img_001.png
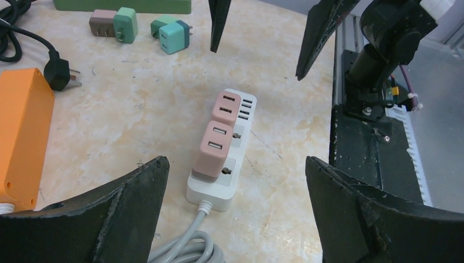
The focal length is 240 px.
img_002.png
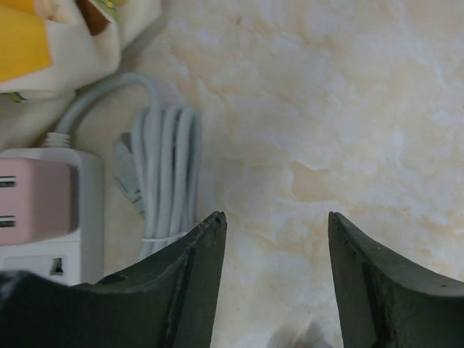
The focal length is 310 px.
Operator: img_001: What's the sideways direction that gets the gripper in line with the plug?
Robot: Left
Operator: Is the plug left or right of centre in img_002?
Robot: Left
